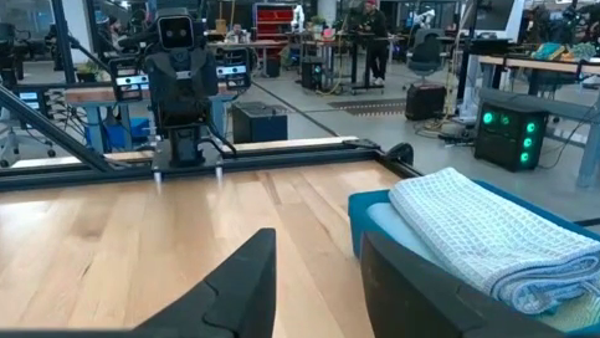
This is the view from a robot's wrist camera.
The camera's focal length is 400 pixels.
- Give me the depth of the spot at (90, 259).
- I'd estimate 0.450 m.
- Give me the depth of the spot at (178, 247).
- I'd estimate 0.477 m.
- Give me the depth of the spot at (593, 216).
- I'd estimate 2.401 m.
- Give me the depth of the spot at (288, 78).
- I'd estimate 5.099 m.
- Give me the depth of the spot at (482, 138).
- I'd estimate 3.256 m.
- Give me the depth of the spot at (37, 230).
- I'd estimate 0.518 m.
